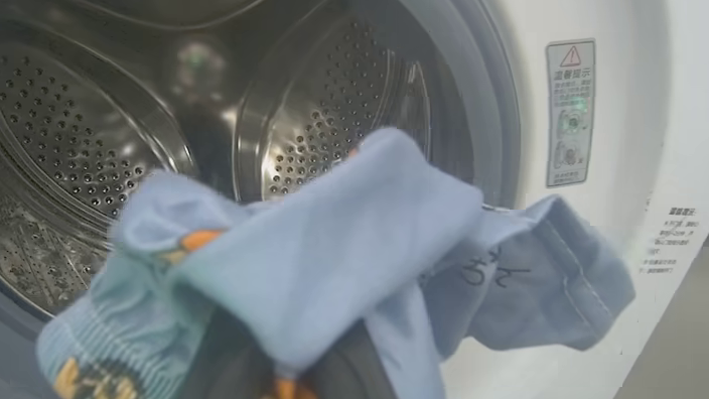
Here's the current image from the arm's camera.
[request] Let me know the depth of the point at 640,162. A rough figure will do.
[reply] About 280 millimeters.
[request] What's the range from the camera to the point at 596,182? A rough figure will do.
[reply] 292 millimeters from the camera.
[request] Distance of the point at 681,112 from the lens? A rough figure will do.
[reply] Roughly 261 millimeters from the viewpoint.
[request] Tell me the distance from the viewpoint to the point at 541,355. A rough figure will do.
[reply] Its depth is about 336 millimeters.
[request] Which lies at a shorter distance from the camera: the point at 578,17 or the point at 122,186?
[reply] That's the point at 578,17.
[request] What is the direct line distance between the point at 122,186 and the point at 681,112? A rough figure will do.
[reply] Best guess: 553 millimeters.
